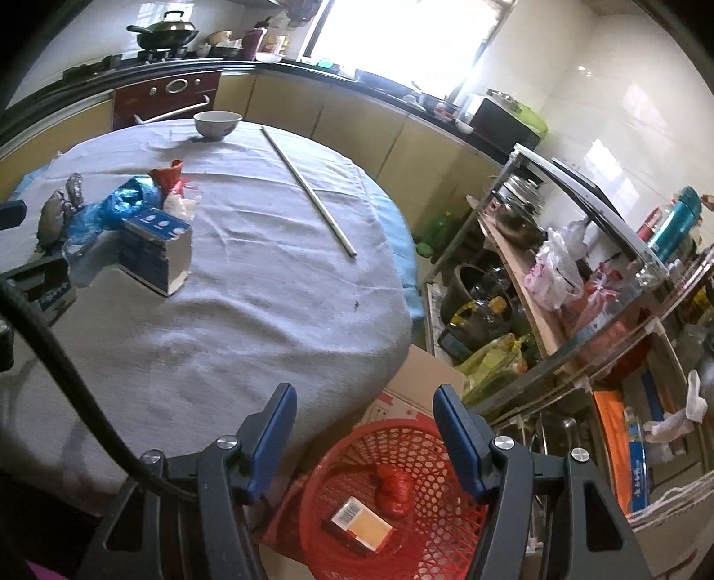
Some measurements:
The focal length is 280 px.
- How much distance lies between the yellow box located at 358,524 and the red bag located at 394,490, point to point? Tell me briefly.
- Approximately 7.9 cm.
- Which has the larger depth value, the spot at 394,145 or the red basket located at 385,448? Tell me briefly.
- Probably the spot at 394,145.
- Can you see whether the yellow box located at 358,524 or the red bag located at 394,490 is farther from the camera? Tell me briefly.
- The red bag.
